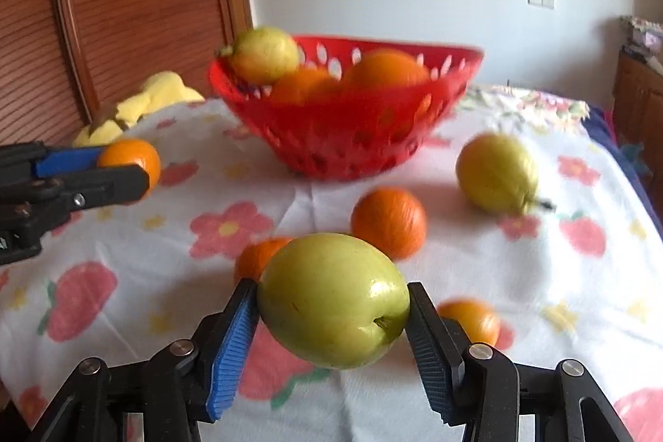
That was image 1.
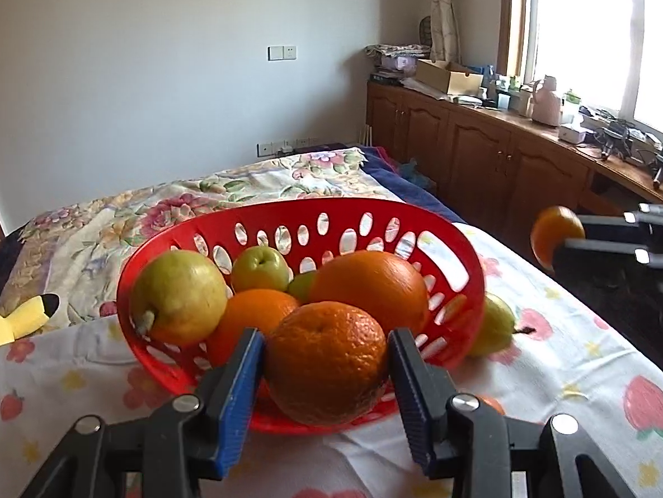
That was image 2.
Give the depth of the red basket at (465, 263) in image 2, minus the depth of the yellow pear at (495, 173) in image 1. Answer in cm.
3.3 cm
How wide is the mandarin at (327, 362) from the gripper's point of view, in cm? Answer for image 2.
4.0 cm
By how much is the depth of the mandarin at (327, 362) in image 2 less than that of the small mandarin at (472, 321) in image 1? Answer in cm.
3.0 cm
